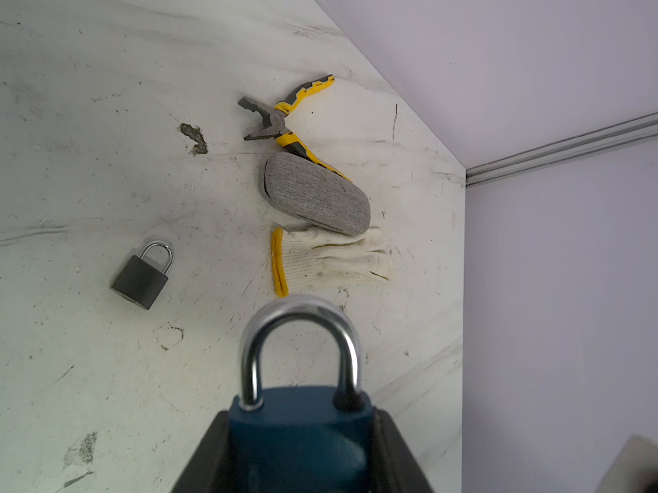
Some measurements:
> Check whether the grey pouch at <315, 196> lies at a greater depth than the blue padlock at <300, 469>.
Yes
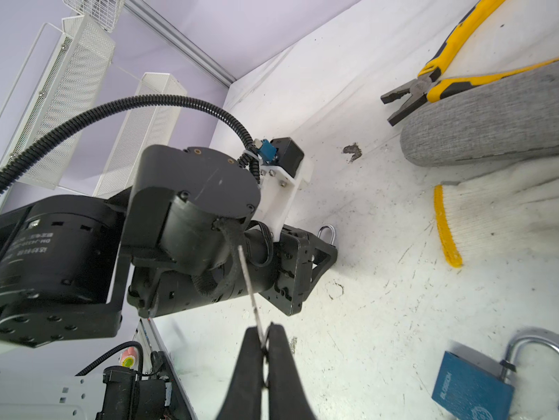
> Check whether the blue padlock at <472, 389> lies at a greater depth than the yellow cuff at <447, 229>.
No
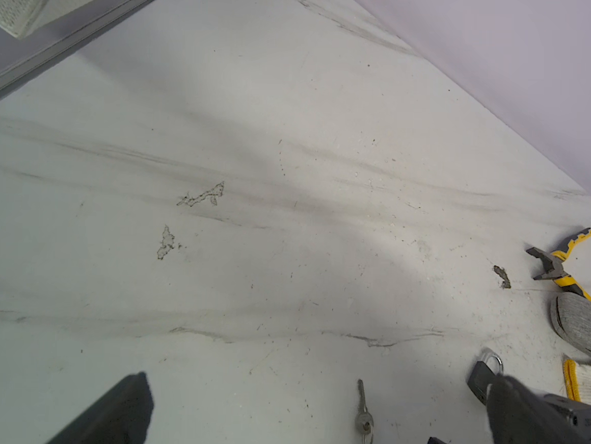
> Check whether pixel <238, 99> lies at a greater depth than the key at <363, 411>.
Yes
